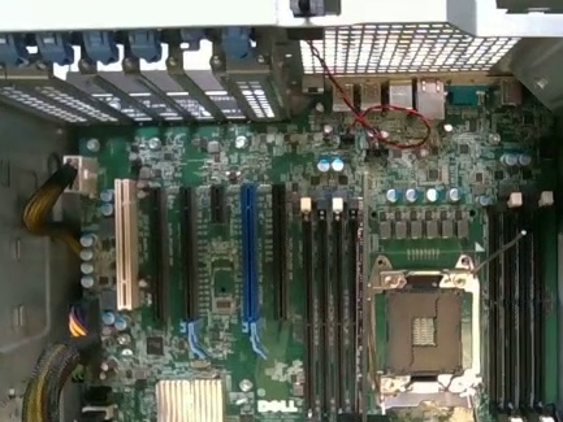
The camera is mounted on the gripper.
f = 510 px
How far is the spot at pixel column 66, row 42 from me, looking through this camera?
Close to 23.8 centimetres.
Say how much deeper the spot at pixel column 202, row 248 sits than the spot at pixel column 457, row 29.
Estimated 15.1 centimetres.
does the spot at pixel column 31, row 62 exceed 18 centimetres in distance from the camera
yes
